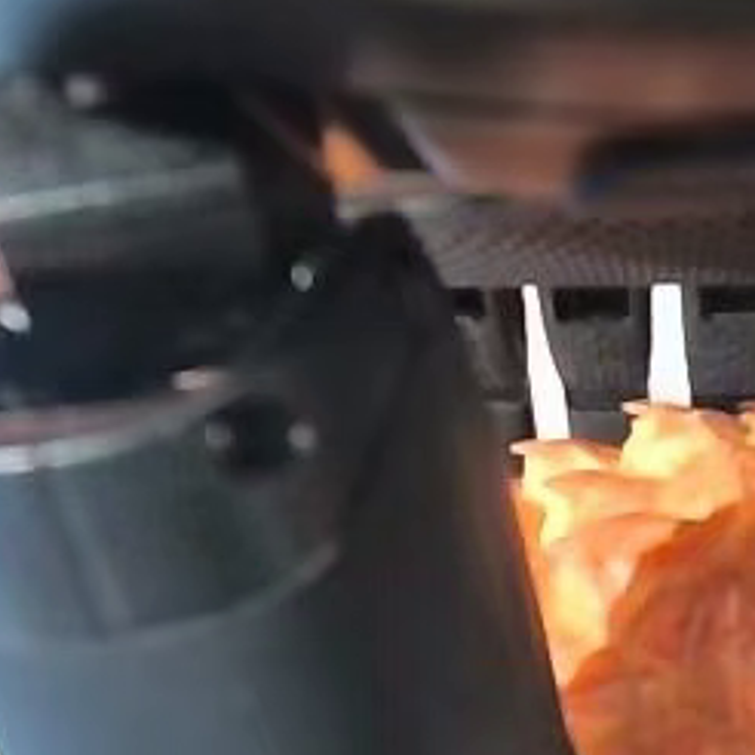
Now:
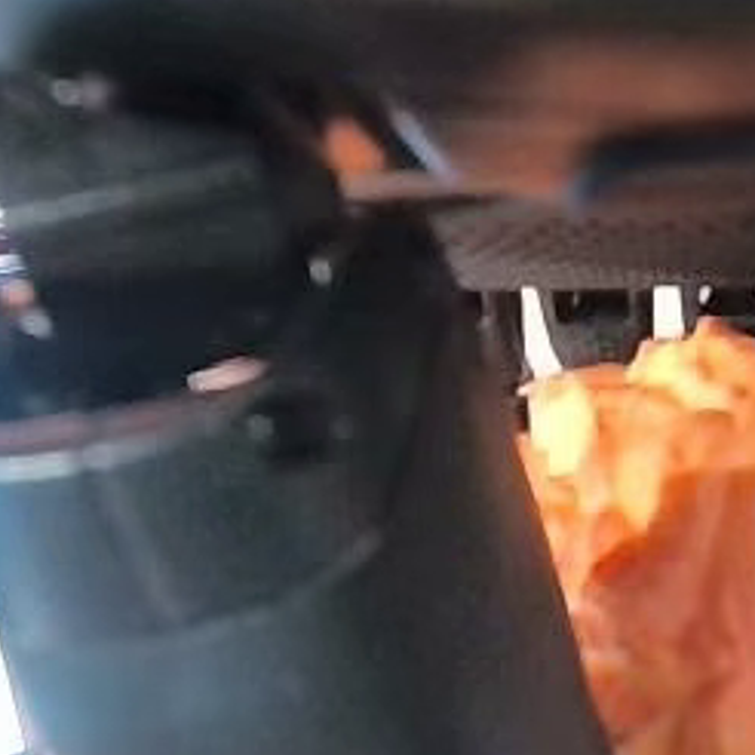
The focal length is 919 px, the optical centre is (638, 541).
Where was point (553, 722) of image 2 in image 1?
on the gripper
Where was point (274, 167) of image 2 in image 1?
on the gripper
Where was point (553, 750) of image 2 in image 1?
on the gripper
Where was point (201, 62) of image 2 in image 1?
on the gripper
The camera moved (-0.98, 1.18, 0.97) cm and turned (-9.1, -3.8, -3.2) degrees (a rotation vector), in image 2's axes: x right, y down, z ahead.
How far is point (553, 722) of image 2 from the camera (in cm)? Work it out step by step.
Same point in image 1: it moves with the camera, so can't triangulate
Depth ~ 7.0 cm
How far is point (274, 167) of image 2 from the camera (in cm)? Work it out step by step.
Same point in image 1: it moves with the camera, so can't triangulate
Depth ~ 5.2 cm
